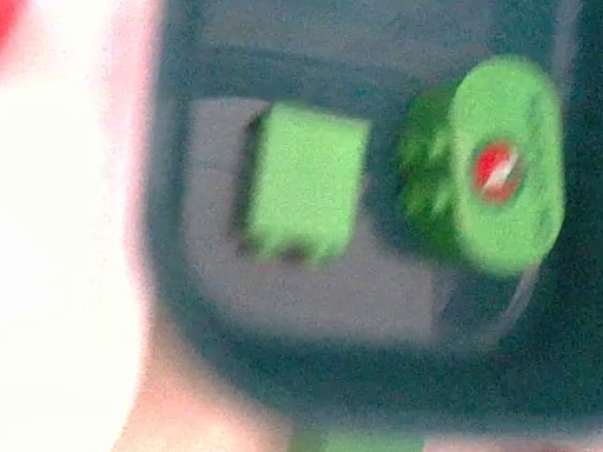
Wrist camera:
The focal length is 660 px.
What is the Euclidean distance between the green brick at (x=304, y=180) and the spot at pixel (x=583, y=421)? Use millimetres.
102 millimetres

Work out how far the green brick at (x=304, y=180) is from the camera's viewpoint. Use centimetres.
19.8 centimetres

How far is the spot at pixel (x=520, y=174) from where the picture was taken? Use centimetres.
20.3 centimetres

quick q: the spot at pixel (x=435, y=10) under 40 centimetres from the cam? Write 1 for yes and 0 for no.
1

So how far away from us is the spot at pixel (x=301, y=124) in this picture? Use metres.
0.198 metres

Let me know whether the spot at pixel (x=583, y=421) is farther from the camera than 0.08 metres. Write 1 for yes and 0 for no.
1

